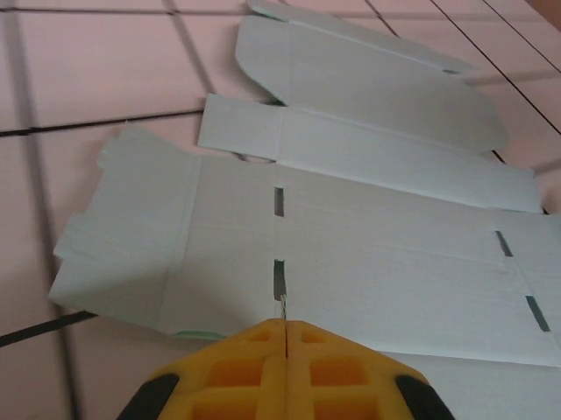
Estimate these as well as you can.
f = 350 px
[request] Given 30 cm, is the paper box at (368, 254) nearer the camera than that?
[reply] yes
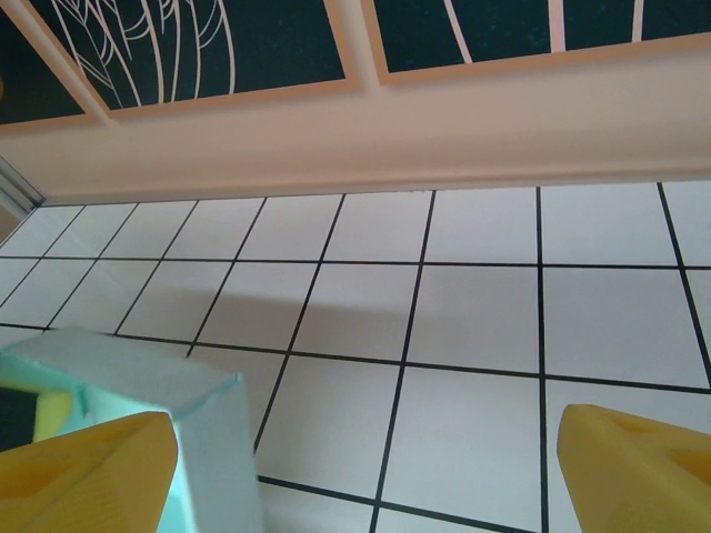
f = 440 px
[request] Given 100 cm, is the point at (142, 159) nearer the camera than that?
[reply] yes
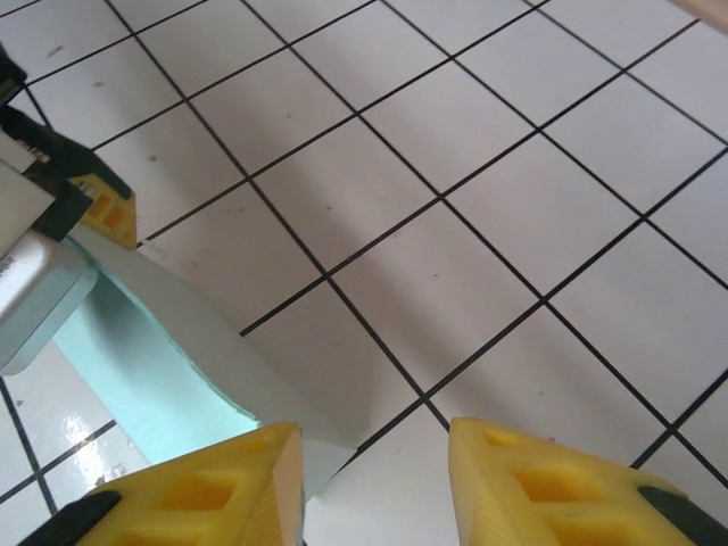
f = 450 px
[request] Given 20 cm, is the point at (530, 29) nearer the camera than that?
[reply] no
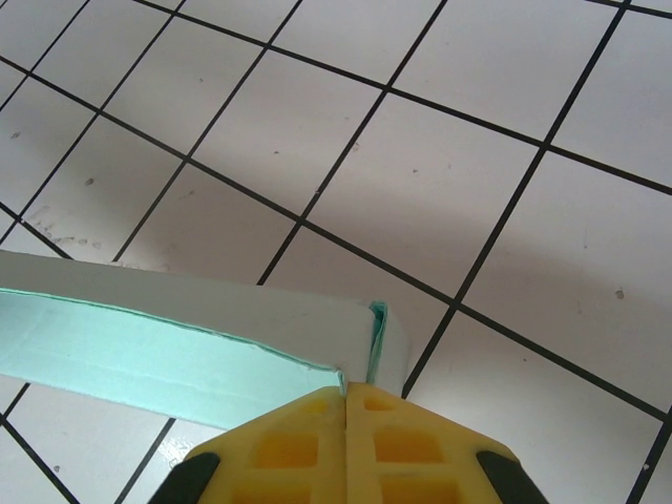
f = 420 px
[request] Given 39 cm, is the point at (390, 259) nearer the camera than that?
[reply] yes
